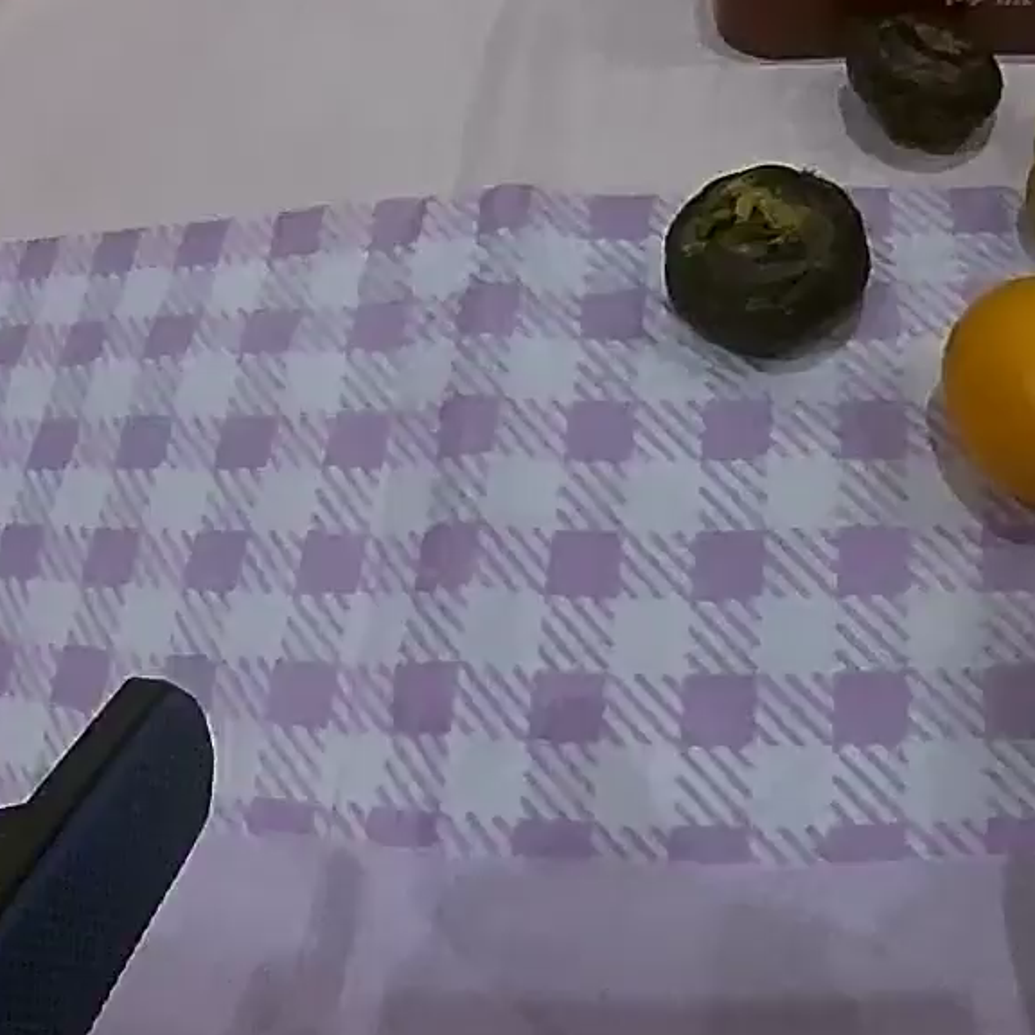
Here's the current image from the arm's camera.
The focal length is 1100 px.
<question>Is the width of the dark wrinkled fruit at (771, 241) above 20 mm?</question>
<answer>yes</answer>
<question>Camera-to-dark wrinkled fruit at (771, 241) range, in millimeters? A rough figure will do.</question>
<answer>approx. 198 mm</answer>
